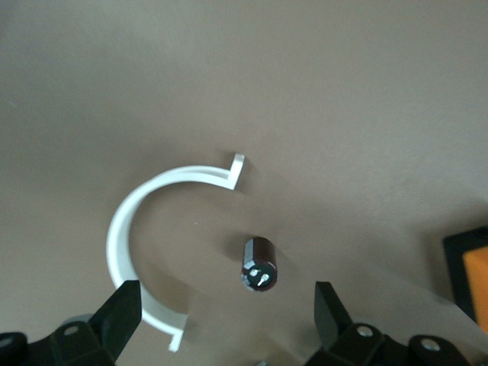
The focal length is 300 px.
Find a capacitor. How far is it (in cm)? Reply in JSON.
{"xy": [258, 264], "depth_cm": 22.7}
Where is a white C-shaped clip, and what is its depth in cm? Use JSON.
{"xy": [118, 244], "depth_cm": 26.1}
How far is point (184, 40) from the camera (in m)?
0.240
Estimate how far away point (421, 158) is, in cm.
25.2
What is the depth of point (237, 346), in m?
0.301
